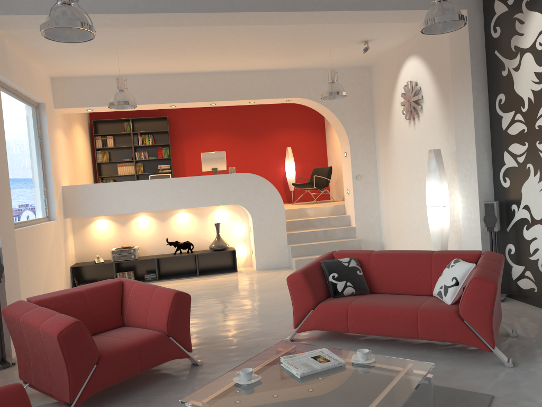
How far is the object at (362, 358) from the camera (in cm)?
308.6
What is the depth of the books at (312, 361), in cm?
309.5
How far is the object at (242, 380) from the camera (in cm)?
291.4
